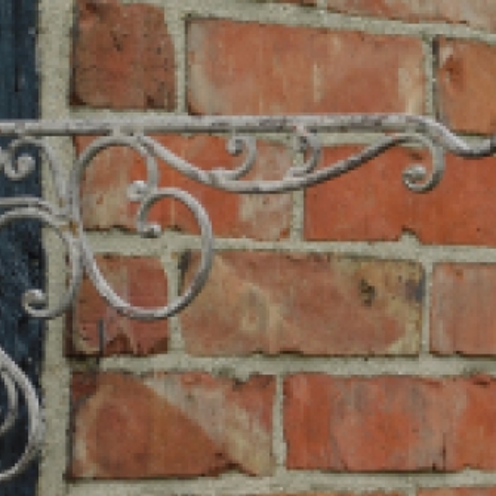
distance from the spot at pixel (205, 88) to the ornate metal bracket near (144, 199) in metres? Use a full sentence.
The actual distance between the spot at pixel (205, 88) and the ornate metal bracket near (144, 199) is close to 0.26 metres.
How far apart, point to point, are the red brick near (305, 305) and the spot at pixel (443, 364) in metres? Use a full sentence.
The actual distance between the red brick near (305, 305) and the spot at pixel (443, 364) is close to 0.15 metres.
What's the camera's distance to the ornate metal bracket near (144, 199) in metres? Use a full sentence.
In this image, the depth of the ornate metal bracket near (144, 199) is roughly 1.84 metres.
